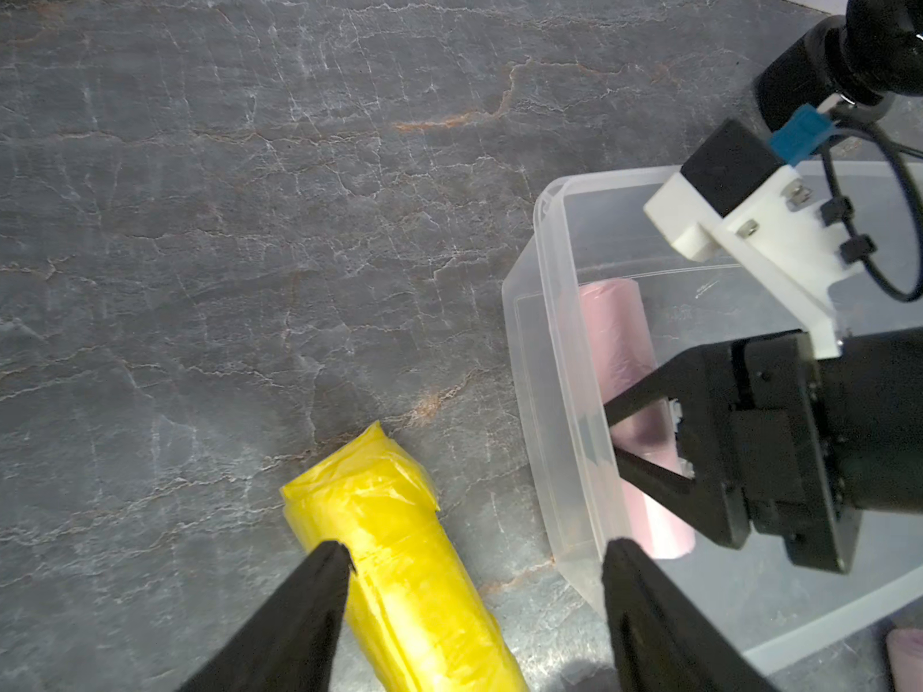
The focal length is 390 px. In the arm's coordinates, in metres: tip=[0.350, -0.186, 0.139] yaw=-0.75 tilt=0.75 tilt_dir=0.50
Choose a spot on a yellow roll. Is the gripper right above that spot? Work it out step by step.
Yellow roll: at (409, 570)
Spot straight below the gripper: (415, 507)
Offset right in the image ~ -0.002 m
Offset up in the image ~ -0.023 m
Image right, in the arm's axes = (cos(yaw), sin(yaw)) = (cos(-0.75), sin(-0.75)) = (0.732, -0.682)
Image up, in the arm's axes = (-sin(yaw), cos(yaw)) = (0.682, 0.732)
Move = offset right * image right + offset up * image up = -0.002 * (0.732, -0.682) + (-0.023) * (0.682, 0.732) = (-0.017, -0.015) m
Target = tip + move = (0.350, -0.186) + (-0.017, -0.015) = (0.333, -0.201) m
Length of the move = sqrt((-0.017)**2 + (-0.015)**2) = 0.023 m
Lined up (within 0.02 m)? 0.023 >= 0.02, so no
